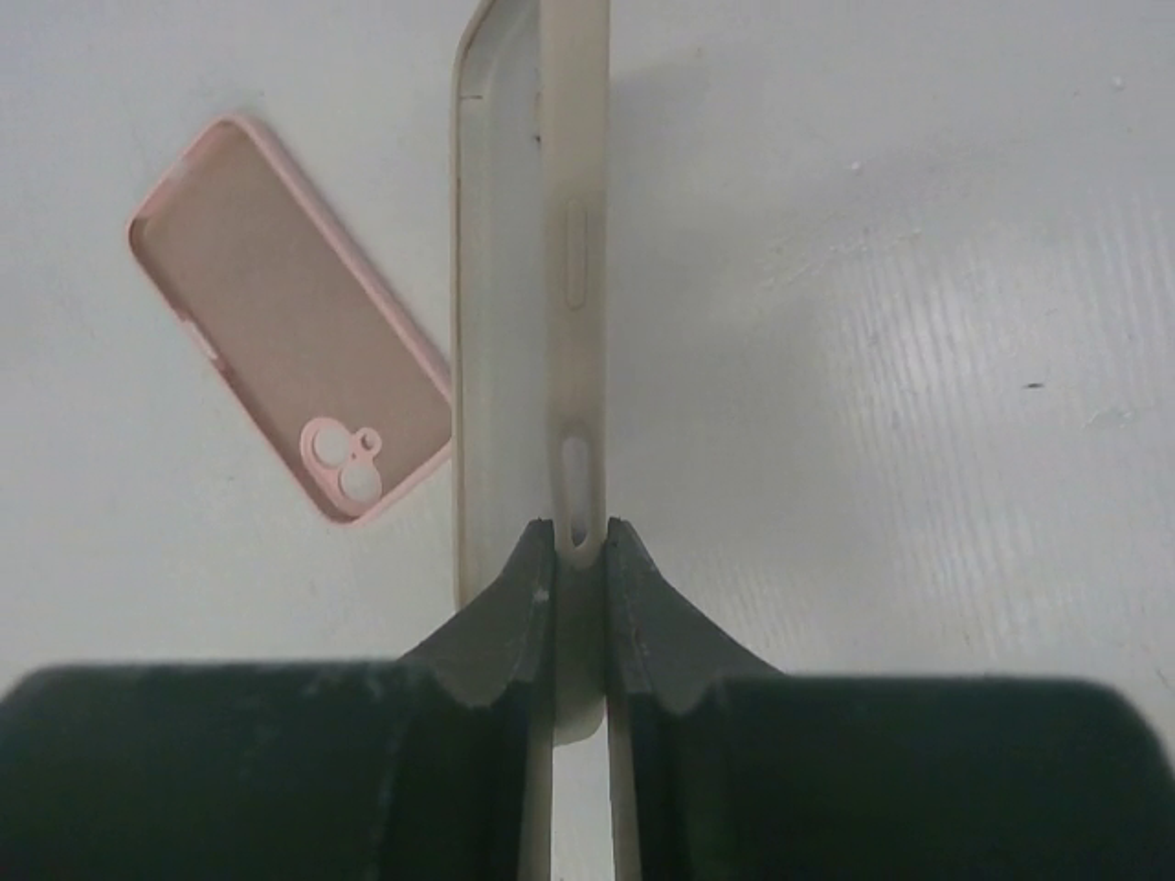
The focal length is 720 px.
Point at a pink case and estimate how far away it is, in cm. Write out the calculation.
Position in the image: (279, 298)
Endpoints: (178, 162), (415, 481)
Size in the image = √((415 - 178)² + (481 - 162)²) = 397 px
Physical size ≈ 15.1 cm
Depth = focal length · physical size / size in the image = 720 · 15.1 / 397 = 27.4 cm
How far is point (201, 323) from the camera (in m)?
0.278
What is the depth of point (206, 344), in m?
0.278
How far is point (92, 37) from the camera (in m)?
0.271
